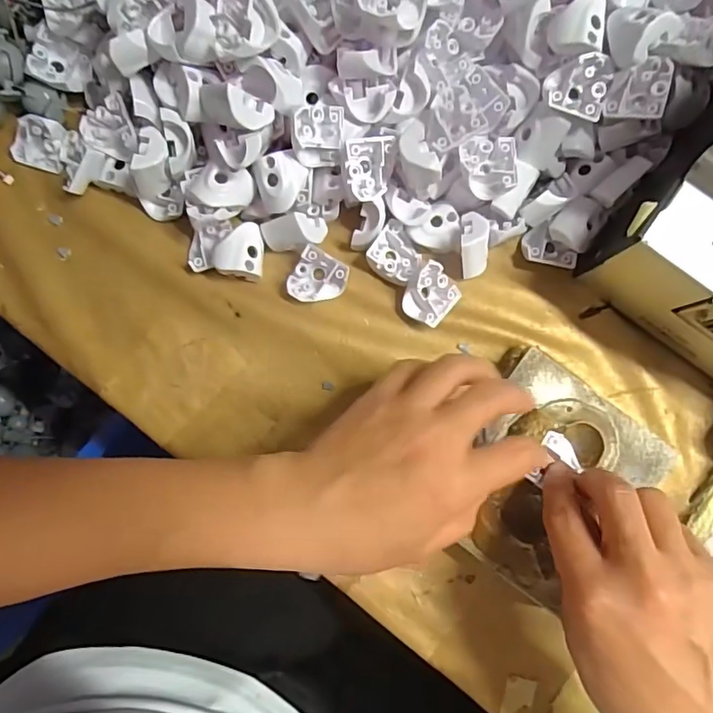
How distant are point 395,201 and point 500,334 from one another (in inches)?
4.08

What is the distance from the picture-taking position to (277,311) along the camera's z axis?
32.6cm

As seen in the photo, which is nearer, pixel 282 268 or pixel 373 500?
pixel 373 500

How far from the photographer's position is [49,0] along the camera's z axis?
316 mm

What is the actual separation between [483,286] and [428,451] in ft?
0.482

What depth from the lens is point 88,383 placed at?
322 millimetres

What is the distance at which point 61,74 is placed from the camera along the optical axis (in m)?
0.328

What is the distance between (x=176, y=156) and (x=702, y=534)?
15.06 inches

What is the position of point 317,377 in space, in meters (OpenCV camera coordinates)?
(-0.023, 0.013, 0.323)

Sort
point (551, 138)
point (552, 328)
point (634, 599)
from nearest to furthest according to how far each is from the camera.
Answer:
point (634, 599) → point (551, 138) → point (552, 328)

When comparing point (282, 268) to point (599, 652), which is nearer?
point (599, 652)

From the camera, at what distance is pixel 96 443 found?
1.518 ft

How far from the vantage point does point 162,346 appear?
32.3 cm

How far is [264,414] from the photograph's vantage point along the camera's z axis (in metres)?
0.320

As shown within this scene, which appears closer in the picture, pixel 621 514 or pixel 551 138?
pixel 621 514

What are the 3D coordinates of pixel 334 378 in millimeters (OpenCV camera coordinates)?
(-13, 13, 322)

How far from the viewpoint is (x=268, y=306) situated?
327 millimetres

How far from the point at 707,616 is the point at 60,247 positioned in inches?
15.39

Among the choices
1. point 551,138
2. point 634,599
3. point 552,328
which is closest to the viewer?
point 634,599

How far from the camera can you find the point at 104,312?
1.073ft

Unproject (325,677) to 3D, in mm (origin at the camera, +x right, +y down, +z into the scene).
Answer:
(-22, 225, 372)

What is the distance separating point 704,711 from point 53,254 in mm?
408

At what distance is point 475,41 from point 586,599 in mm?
292
